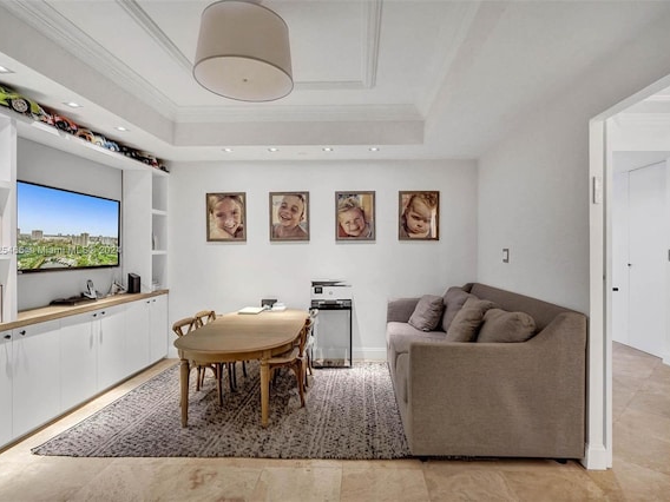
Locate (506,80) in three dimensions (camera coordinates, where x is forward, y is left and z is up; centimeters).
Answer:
(220, -115, 114)

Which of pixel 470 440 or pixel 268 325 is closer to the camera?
pixel 470 440

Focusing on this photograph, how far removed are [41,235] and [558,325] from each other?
4.14 meters

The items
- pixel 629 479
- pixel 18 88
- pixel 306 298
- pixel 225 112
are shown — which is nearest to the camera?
pixel 629 479

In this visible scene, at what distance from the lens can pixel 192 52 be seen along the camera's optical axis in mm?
2599

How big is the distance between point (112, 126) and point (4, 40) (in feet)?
3.77

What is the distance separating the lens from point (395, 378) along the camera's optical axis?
2966mm

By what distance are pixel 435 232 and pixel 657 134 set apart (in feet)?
8.38

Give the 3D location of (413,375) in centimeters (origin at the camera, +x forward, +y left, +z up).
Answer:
(212, -50, -79)

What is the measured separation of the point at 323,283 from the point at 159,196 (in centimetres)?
238

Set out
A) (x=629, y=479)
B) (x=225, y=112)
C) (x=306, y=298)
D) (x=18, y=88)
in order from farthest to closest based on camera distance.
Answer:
(x=306, y=298) > (x=225, y=112) > (x=18, y=88) > (x=629, y=479)

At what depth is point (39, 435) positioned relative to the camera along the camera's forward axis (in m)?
2.60

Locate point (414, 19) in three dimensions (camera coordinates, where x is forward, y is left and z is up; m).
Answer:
(2.14, -0.52, 1.49)

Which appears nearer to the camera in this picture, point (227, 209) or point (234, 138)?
point (234, 138)

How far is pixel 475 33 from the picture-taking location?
196 centimetres

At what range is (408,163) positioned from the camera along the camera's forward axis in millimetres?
4177

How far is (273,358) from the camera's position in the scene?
2800 mm

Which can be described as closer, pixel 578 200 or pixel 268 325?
pixel 578 200

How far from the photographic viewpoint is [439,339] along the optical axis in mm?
3151

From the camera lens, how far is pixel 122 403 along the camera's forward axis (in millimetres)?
3072

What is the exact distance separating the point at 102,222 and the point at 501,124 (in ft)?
13.7

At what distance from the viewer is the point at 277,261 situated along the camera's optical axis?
4314 mm

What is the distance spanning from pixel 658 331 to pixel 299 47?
5.15 metres
